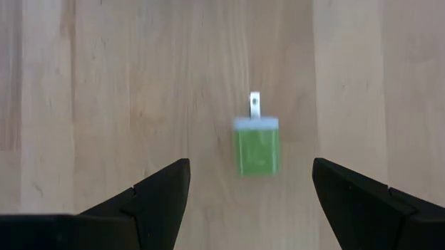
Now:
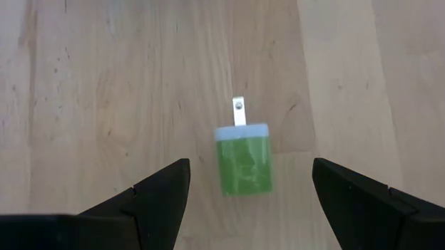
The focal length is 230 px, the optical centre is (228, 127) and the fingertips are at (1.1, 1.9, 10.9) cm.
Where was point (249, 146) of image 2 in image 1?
[261, 136]
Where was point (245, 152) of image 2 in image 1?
[257, 141]
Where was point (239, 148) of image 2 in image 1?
[252, 138]
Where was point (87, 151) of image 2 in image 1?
[122, 129]
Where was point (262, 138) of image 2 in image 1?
[272, 131]
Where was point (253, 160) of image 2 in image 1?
[263, 148]
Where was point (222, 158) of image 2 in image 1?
[237, 144]
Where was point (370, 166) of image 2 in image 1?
[361, 157]
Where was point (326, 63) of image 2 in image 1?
[333, 63]
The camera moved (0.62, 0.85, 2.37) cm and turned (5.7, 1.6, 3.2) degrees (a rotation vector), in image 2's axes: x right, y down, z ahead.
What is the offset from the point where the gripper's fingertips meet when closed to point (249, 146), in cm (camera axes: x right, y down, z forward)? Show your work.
In image 1: (261, 136)
Lens distortion: small, but there's too little parallax to triangulate reliably
Depth by eye: about 11.5 cm
Right of the camera = (x - centre x) * depth / focal length = (249 - 228) * 11.5 / 230 = 1.1 cm
Down from the camera = (y - centre y) * depth / focal length = (146 - 127) * 11.5 / 230 = 0.9 cm
Offset = (right, down, depth) - fingertips = (1.1, 0.9, 11.5) - (1.1, 1.9, 10.9) = (0.0, -1.0, 0.6) cm
Is that point where the fingertips would close? maybe
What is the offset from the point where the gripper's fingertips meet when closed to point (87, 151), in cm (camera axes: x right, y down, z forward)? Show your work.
In image 1: (122, 129)
Lens distortion: small
With the camera's turn undone = (122, 129) rotated by (-5.7, -1.6, -3.2) degrees = (114, 158)
Shift in x = 114 - 87 = 27 px
Pixels from centre = 114 - 228 = -114 px
Depth = (focal length * move right - pixels from centre * move ahead) / shift = (230 * 0.62 - (-114) * 2.37) / 27 = (142.6 - (-270.18)) / 27 = 412.78 / 27 = 15.3 cm
Right of the camera = (x - centre x) * depth / focal length = (87 - 228) * 15.3 / 230 = -9.4 cm
Down from the camera = (y - centre y) * depth / focal length = (151 - 127) * 15.3 / 230 = 1.6 cm
Offset = (right, down, depth) - fingertips = (-9.4, 1.6, 15.3) - (1.1, 1.9, 10.9) = (-10.5, -0.3, 4.4) cm
Is that point where the fingertips would close? no
